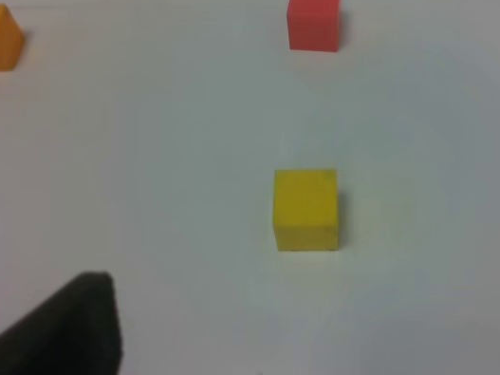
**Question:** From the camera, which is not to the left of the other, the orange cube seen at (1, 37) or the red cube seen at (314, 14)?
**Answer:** The red cube

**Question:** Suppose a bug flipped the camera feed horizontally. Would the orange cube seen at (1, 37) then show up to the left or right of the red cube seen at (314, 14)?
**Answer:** Right

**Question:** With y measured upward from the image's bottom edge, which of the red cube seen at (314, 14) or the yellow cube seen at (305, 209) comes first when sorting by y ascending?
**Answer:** The yellow cube

